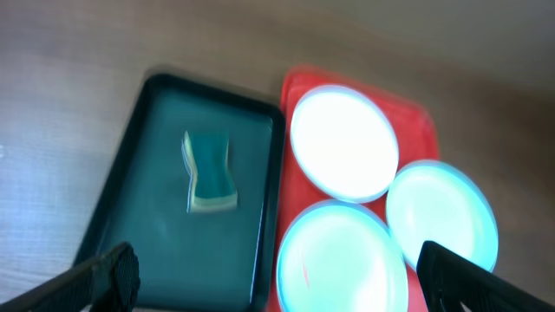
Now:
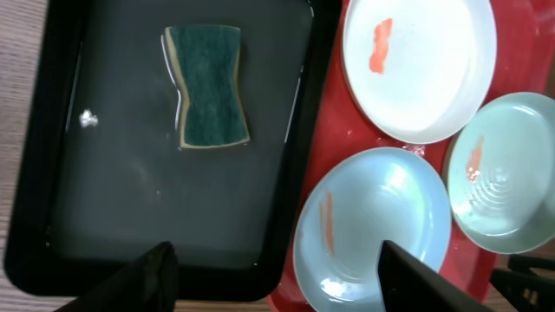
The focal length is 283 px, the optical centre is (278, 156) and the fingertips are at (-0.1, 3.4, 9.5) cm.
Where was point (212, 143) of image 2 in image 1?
[213, 197]
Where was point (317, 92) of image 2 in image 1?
[278, 167]
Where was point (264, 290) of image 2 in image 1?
out of view
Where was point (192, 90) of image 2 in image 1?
[201, 169]
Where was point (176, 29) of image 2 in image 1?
[192, 134]
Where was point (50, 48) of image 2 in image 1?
[123, 146]
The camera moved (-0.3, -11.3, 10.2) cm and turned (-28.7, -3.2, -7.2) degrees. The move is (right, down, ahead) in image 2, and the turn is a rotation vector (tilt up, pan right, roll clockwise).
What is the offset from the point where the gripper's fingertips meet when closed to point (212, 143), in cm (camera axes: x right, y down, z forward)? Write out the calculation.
Match in image 1: (213, 197)
Lens distortion: small
With the camera's turn undone = (213, 197) rotated by (28.7, 3.2, 7.2) degrees = (231, 43)
Shift in y = 43 - 143 = -100 px
Pixels from centre = 43 - 156 = -113 px
Depth = (focal length · move down - pixels from centre · move ahead) / shift = (283 · (-11.3) - (-113) · 10.2) / (-100) = (-3197.9 - (-1152.6)) / (-100) = -2045.3 / (-100) = 20.5 cm
Right of the camera = (x - centre x) · depth / focal length = (212 - 278) · 20.5 / 283 = -4.8 cm
Down from the camera = (y - centre y) · depth / focal length = (143 - 156) · 20.5 / 283 = -0.9 cm
Offset = (right, down, depth) - fingertips = (-4.8, -0.9, 20.5) - (-0.1, 3.4, 9.5) = (-4.7, -4.3, 11.0) cm
Would closing now pinch that exact spot? no
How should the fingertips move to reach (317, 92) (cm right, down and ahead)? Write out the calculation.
Match in image 1: (278, 167)
Lens distortion: small
With the camera's turn undone = (278, 167) rotated by (28.7, 3.2, 7.2) degrees = (303, 16)
Shift in y = 16 - 92 = -76 px
Pixels from centre = 16 - 156 = -140 px
Depth = (focal length · move down - pixels from centre · move ahead) / shift = (283 · (-11.3) - (-140) · 10.2) / (-76) = (-3197.9 - (-1428)) / (-76) = -1769.9 / (-76) = 23.3 cm
Right of the camera = (x - centre x) · depth / focal length = (317 - 278) · 23.3 / 283 = 3.2 cm
Down from the camera = (y - centre y) · depth / focal length = (92 - 156) · 23.3 / 283 = -5.3 cm
Offset = (right, down, depth) - fingertips = (3.2, -5.3, 23.3) - (-0.1, 3.4, 9.5) = (3.3, -8.7, 13.8) cm
Would closing now pinch that exact spot? no
